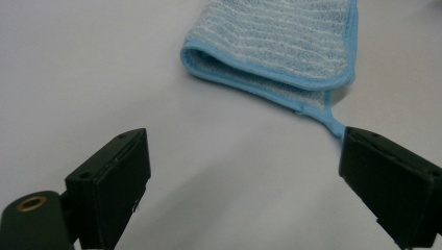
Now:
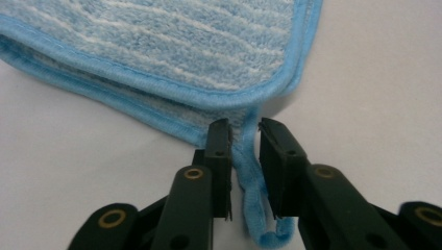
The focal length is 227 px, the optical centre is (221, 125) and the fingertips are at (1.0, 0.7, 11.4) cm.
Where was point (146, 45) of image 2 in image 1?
[269, 57]
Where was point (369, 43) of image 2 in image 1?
[388, 58]
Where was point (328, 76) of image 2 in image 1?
[369, 77]
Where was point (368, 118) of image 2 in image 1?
[401, 99]
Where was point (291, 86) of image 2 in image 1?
[351, 80]
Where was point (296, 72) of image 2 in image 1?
[353, 71]
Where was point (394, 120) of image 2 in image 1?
[418, 100]
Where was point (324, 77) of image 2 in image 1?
[366, 77]
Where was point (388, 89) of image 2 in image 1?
[408, 83]
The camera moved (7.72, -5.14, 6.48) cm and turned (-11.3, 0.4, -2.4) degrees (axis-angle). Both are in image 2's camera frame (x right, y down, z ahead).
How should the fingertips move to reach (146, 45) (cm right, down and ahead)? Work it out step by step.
In image 1: (269, 57)
Lens distortion: small
Corrected for the turn = (269, 57) rotated by (11.3, -0.4, 2.4) degrees = (275, 7)
Shift in x = 275 - 146 = 129 px
Pixels from centre = 275 - 221 = 54 px
Depth = (focal length × move right - pixels from centre × move ahead) / shift = (227 × 7.72 - 54 × 6.48) / 129 = (1752.44 - 349.92) / 129 = 1402.52 / 129 = 10.9 cm
Right of the camera = (x - centre x) × depth / focal length = (146 - 221) × 10.9 / 227 = -3.6 cm
Down from the camera = (y - centre y) × depth / focal length = (45 - 125) × 10.9 / 227 = -3.8 cm
From the fingertips = (right, down, depth) - fingertips = (-3.6, -3.8, 10.9) - (1.0, 0.7, 11.4) = (-4.6, -4.5, -0.5) cm
Between the fingers? no
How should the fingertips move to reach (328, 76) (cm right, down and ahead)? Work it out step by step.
In image 1: (369, 77)
Lens distortion: small
Corrected for the turn = (369, 77) rotated by (11.3, -0.4, 2.4) degrees = (379, 35)
Shift in x = 379 - 328 = 51 px
Pixels from centre = 379 - 221 = 158 px
Depth = (focal length × move right - pixels from centre × move ahead) / shift = (227 × 7.72 - 158 × 6.48) / 51 = (1752.44 - 1023.84) / 51 = 728.6 / 51 = 14.3 cm
Right of the camera = (x - centre x) × depth / focal length = (328 - 221) × 14.3 / 227 = 6.7 cm
Down from the camera = (y - centre y) × depth / focal length = (76 - 125) × 14.3 / 227 = -3.1 cm
From the fingertips = (right, down, depth) - fingertips = (6.7, -3.1, 14.3) - (1.0, 0.7, 11.4) = (5.7, -3.8, 2.9) cm
Between the fingers? no
